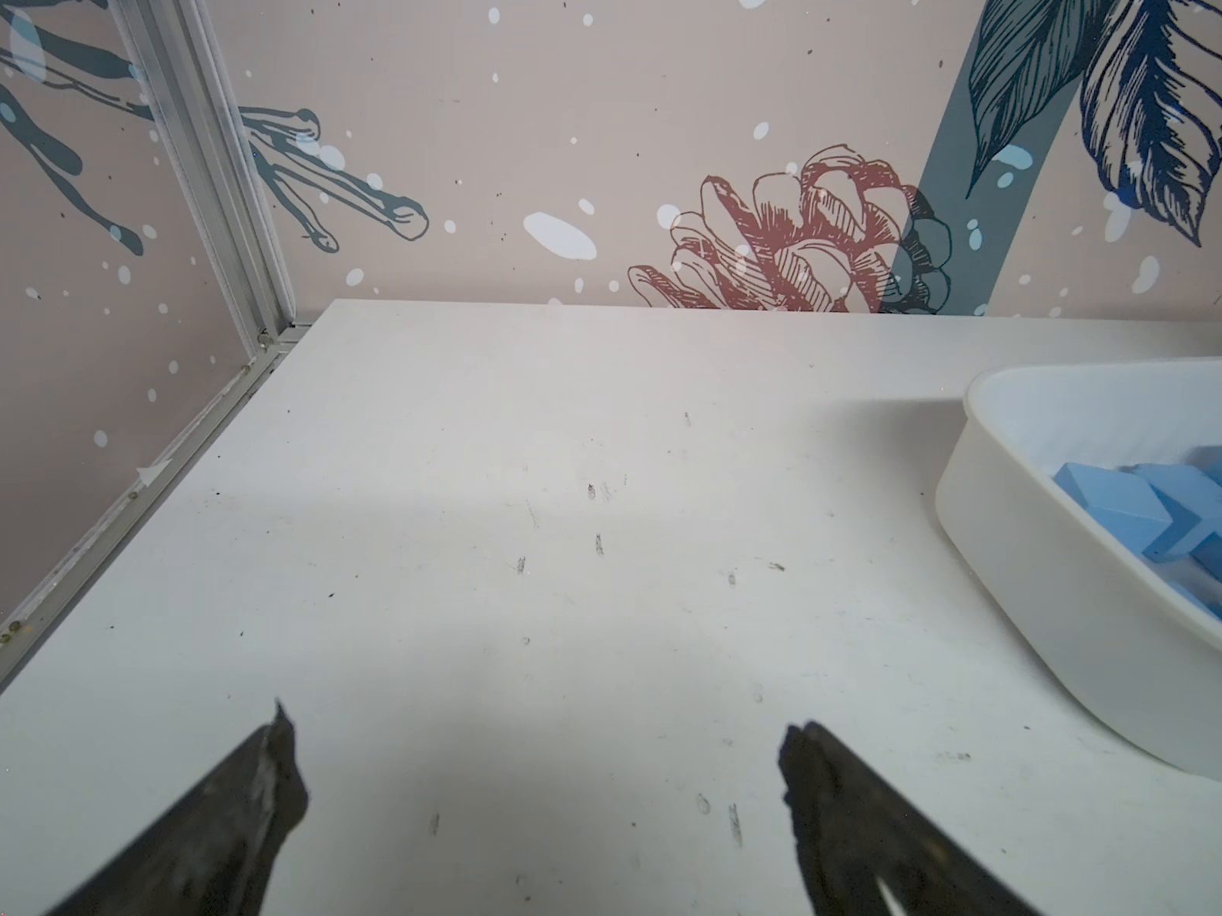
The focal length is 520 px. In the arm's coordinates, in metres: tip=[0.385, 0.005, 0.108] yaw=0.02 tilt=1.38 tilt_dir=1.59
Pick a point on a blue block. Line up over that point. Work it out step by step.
Blue block: pixel (1115, 495)
Spot straight below the gripper: (537, 906)
Error right in the image: about 0.260 m
Error up in the image: about 0.126 m
Image right, in the arm's axes = (cos(yaw), sin(yaw)) = (cos(0.02), sin(0.02)) = (1.000, 0.020)
Image up, in the arm's axes = (-sin(yaw), cos(yaw)) = (-0.020, 1.000)
Move = error right * image right + error up * image up = 0.260 * (1.000, 0.020) + 0.126 * (-0.020, 1.000) = (0.257, 0.131) m
Target = tip + move = (0.385, 0.005) + (0.257, 0.131) = (0.642, 0.136) m
Distance to move = sqrt(0.257^2 + 0.131^2) = 0.288 m
Lined up to begin with (within 0.02 m)? 0.288 >= 0.02, so no
